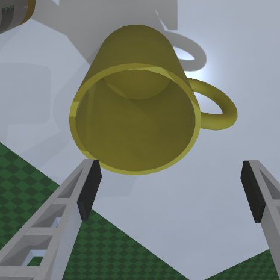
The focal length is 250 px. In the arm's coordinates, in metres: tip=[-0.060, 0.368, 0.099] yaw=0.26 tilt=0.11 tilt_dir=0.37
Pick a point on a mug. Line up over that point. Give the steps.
Mug: at (141, 105)
Going straight down, the gripper lands at: (156, 81)
Offset right in the image ~ -0.015 m
Offset up in the image ~ -0.017 m
Image right, in the arm's axes = (cos(yaw), sin(yaw)) = (cos(0.26), sin(0.26)) = (0.966, 0.257)
Image up, in the arm's axes = (-sin(yaw), cos(yaw)) = (-0.257, 0.966)
Move = offset right * image right + offset up * image up = -0.015 * (0.966, 0.257) + (-0.017) * (-0.257, 0.966) = (-0.010, -0.020) m
New position = tip + move = (-0.060, 0.368) + (-0.010, -0.020) = (-0.070, 0.348) m
Distance to move = sqrt((-0.010)**2 + (-0.020)**2) = 0.022 m
Lined up before the move (within 0.02 m)? 0.022 >= 0.02, so no
